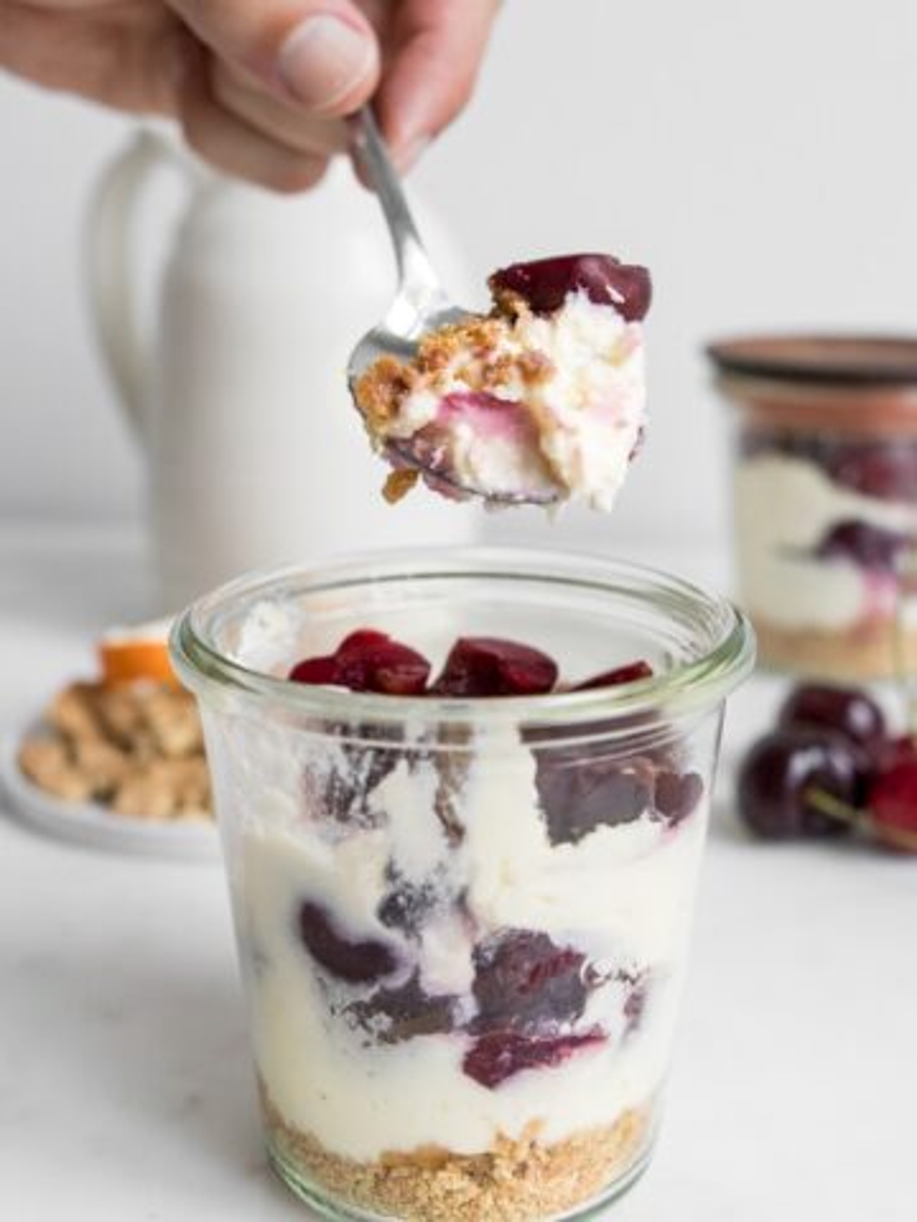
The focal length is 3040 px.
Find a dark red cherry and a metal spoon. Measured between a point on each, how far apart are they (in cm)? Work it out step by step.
Dark red cherry: at (574, 278), depth ≈ 43.3 cm
Metal spoon: at (408, 301), depth ≈ 50.1 cm
Gap in the image plane ≈ 2.5 cm
Depth gap = 50.1 - 43.3 = 6.8 cm
Straight-line distance = √(gap in the image plane² + depth gap²) = √(2.5² + 6.8²) = 7.2 cm
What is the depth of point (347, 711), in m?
0.41
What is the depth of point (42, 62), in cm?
62.0
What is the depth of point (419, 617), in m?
0.49
